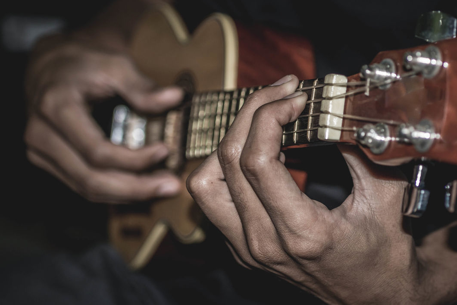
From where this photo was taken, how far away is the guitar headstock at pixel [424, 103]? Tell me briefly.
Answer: Estimated at 28.4 centimetres.
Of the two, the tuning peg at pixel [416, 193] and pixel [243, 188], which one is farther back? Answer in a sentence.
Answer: I'd go with pixel [243, 188].
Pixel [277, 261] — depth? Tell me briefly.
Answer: Looks like 34.4 centimetres.
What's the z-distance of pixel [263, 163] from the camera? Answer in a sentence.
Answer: The depth is 31.0 centimetres.
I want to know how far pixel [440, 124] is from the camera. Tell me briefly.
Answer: 27.6 centimetres or so.
